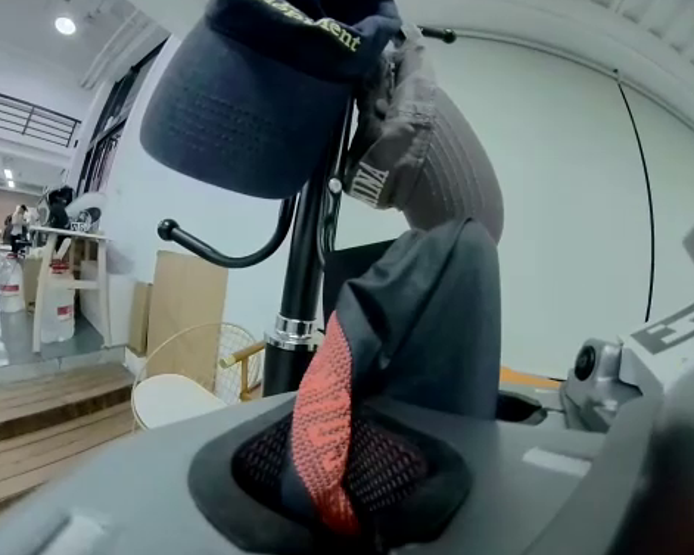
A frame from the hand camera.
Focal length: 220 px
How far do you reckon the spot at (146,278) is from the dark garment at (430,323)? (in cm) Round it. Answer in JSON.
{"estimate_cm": 170}
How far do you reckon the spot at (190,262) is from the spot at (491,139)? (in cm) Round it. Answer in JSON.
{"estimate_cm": 163}
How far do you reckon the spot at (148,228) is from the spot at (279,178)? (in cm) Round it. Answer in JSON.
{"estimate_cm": 171}
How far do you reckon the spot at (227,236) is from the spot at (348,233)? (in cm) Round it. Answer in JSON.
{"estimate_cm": 60}
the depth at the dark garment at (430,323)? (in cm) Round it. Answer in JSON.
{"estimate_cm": 9}
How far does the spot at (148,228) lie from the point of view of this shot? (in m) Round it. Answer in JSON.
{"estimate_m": 1.17}
